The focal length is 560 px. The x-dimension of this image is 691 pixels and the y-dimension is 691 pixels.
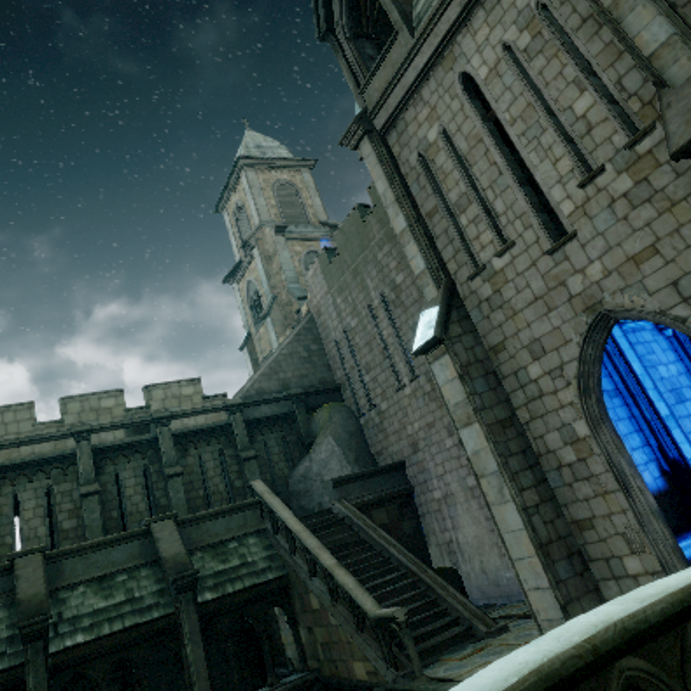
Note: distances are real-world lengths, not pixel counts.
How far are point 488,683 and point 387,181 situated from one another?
12.8 meters

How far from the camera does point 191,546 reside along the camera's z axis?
55.0 ft

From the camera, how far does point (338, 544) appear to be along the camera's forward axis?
17.4 m

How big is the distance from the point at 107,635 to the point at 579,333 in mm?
12820

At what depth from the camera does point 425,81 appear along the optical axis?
13.4 metres

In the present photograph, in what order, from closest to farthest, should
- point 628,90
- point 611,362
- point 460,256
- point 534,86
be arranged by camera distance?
point 628,90
point 534,86
point 460,256
point 611,362

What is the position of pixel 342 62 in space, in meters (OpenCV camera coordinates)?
(-0.12, -8.41, 15.74)

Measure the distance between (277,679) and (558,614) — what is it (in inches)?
323

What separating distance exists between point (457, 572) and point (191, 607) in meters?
7.94

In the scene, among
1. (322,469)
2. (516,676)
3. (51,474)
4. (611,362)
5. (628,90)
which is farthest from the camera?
(322,469)

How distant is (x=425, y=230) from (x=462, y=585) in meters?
10.7

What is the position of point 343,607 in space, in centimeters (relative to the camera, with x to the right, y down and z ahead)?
(-14, 629, 1462)

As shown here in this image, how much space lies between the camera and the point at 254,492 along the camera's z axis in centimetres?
1861

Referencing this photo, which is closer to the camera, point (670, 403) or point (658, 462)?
point (658, 462)

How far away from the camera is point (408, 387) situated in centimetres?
2110

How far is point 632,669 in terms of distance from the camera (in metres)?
3.35

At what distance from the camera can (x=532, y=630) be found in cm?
1351

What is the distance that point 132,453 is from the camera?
2014cm

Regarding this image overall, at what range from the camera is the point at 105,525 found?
62.0 feet

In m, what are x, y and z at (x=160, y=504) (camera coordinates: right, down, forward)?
(-6.61, 5.51, 19.97)

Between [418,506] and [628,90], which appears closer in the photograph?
[628,90]

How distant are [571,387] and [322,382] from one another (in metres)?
14.8

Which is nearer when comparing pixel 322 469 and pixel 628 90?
pixel 628 90
